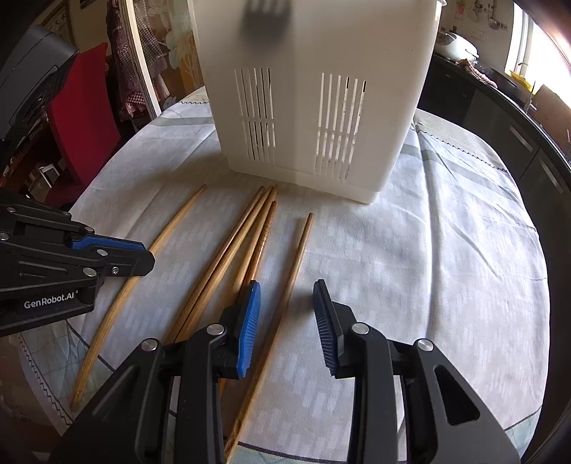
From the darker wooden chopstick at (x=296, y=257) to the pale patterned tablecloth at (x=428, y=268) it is 9.6 cm.
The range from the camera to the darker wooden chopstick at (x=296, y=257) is 13.8 cm.
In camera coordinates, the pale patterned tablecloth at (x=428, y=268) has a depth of 13.2 cm.
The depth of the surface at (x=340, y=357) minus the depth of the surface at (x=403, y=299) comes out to -5.5 cm.
